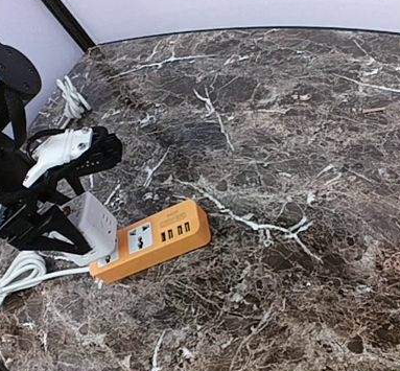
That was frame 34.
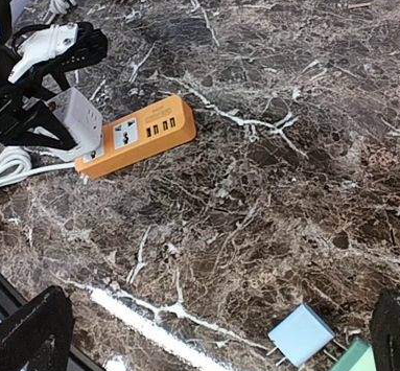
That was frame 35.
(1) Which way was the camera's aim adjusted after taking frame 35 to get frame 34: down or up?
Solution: Up
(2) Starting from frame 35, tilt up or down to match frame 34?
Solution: Up
